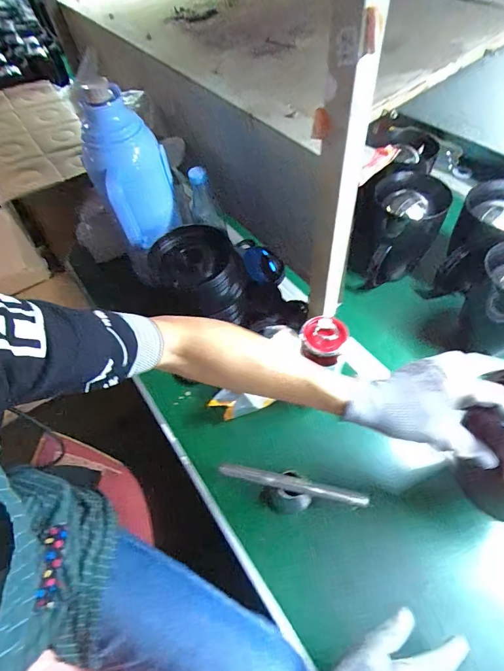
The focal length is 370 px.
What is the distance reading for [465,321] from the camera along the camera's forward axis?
760 mm

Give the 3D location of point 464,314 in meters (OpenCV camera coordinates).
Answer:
(0.430, -0.042, 0.758)

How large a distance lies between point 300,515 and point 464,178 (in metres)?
0.942

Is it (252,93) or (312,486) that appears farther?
(252,93)

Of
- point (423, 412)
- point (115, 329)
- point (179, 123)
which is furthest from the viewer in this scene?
point (179, 123)

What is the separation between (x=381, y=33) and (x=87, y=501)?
0.651 metres

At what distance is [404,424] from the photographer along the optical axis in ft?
1.233

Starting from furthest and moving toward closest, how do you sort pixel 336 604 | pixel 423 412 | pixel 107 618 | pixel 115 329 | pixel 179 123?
pixel 179 123
pixel 336 604
pixel 107 618
pixel 423 412
pixel 115 329

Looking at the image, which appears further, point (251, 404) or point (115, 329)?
point (251, 404)

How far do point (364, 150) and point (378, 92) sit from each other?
19.2cm

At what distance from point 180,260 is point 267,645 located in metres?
0.531

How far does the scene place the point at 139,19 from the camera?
761mm

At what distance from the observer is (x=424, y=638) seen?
18.03 inches

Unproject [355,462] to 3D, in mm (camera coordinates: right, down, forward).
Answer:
(169, 207, 608)

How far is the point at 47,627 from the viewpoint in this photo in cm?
43.5

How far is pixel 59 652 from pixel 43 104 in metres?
1.018

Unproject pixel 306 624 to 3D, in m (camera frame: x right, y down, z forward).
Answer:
(0.072, 0.386, 0.500)

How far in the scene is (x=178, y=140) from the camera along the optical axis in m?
0.806

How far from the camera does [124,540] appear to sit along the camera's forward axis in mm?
517

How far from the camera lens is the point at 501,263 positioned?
23.44 inches

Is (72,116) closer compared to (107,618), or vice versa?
(107,618)

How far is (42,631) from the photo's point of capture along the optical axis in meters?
0.430

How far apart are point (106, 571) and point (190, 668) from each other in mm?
149
